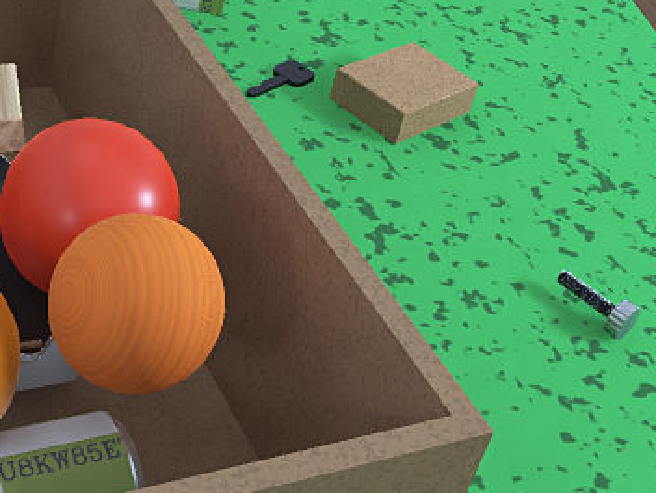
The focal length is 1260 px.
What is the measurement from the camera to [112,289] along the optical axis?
1.292 ft

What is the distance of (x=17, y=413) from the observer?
0.503 metres

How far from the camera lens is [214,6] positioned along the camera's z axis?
2.611 ft

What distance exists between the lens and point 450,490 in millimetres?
402

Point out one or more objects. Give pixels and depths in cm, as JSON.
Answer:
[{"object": "box", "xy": [404, 92], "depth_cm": 73.4}, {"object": "bolt", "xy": [614, 315], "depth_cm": 62.7}]

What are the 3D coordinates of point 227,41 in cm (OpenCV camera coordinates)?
(-6.3, -12.8, 77.7)

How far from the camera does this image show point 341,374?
44.8 cm

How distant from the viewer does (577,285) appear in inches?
25.34

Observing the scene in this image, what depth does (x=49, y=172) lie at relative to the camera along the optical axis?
44.3 centimetres

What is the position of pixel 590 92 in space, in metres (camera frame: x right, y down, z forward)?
(0.173, -0.102, 0.834)

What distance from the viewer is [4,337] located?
398 millimetres
